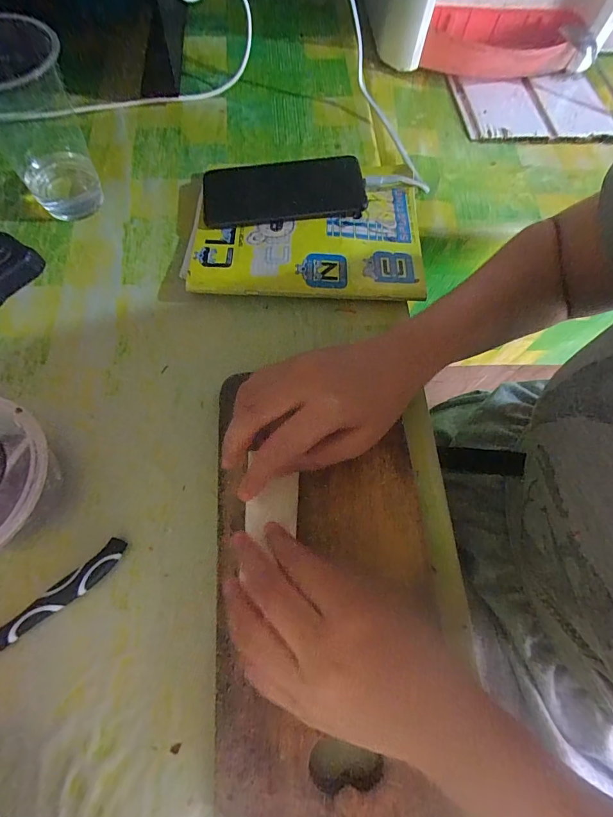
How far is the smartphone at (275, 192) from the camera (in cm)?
37.5
